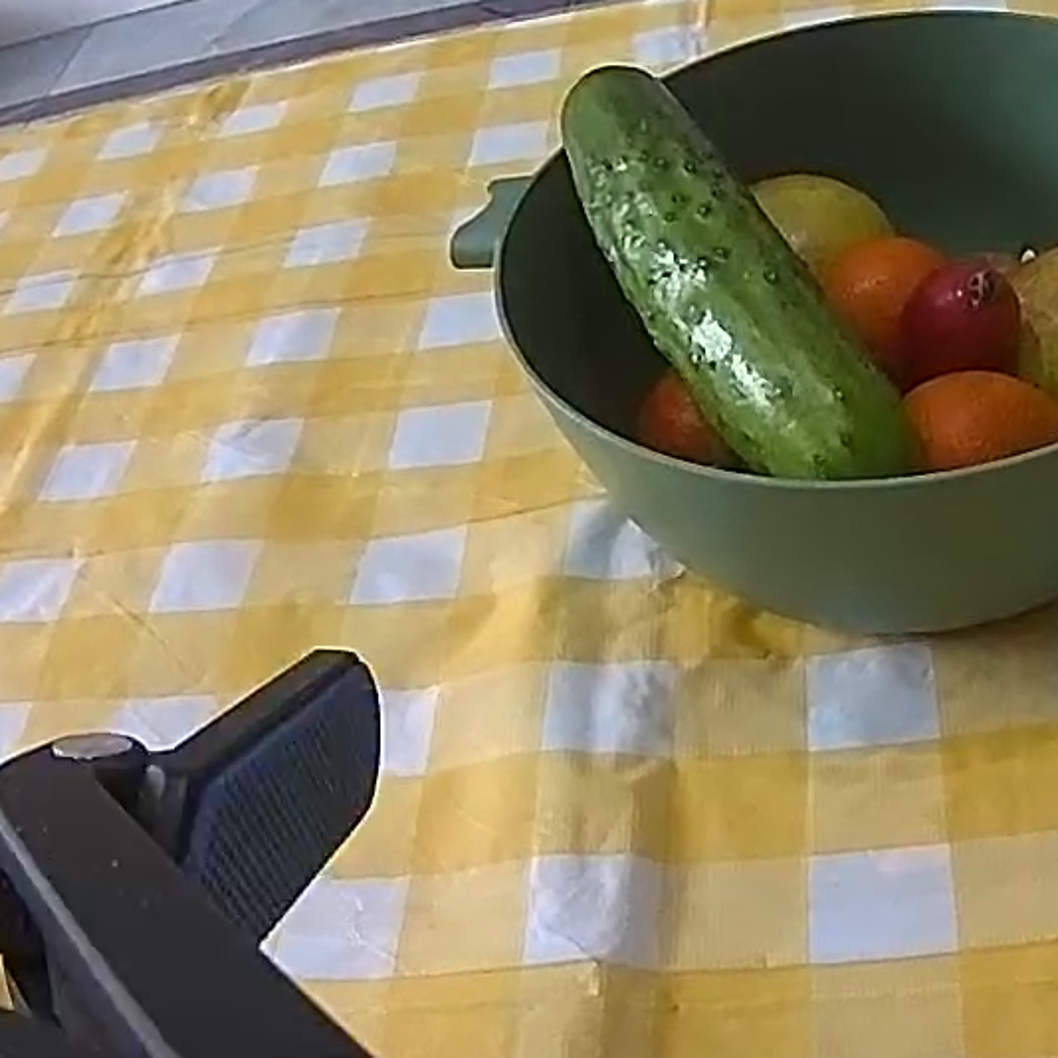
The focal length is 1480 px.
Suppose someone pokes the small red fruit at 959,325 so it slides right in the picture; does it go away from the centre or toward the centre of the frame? away from the centre
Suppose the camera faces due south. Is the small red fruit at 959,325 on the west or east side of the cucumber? west
